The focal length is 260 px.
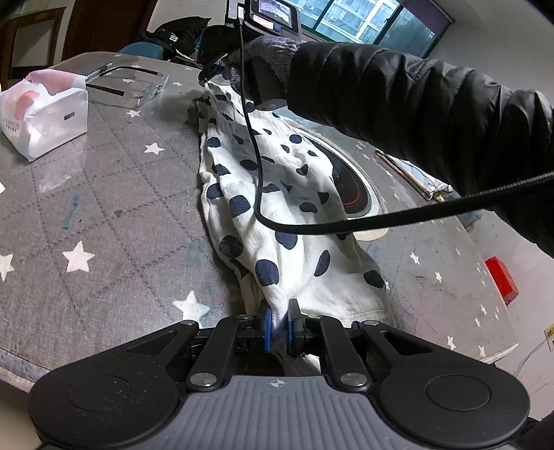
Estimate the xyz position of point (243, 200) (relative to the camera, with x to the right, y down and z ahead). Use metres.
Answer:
(-0.027, -0.033, 0.208)

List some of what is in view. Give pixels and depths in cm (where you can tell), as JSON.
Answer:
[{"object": "spotted garment", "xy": [277, 194]}, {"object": "starred table cover", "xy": [104, 208], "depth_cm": 18.3}]

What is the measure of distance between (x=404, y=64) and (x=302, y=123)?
1.278 ft

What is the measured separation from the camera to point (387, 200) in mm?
458

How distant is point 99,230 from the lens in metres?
0.169

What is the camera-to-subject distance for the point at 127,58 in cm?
44.7

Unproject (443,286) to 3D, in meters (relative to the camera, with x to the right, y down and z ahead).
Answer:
(0.272, 0.074, 0.352)

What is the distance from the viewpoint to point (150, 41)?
1.070 m

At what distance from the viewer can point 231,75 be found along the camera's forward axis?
0.263 metres

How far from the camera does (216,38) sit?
25.8 cm

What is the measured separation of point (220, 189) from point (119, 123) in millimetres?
190

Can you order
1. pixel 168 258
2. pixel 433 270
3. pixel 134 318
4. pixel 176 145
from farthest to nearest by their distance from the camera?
1. pixel 433 270
2. pixel 176 145
3. pixel 168 258
4. pixel 134 318

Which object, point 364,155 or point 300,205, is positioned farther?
point 364,155

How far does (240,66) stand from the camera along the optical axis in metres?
0.264

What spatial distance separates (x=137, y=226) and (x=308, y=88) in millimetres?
210

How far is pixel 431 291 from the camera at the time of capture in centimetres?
32.5

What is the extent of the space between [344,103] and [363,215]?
195mm

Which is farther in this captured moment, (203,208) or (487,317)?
(487,317)
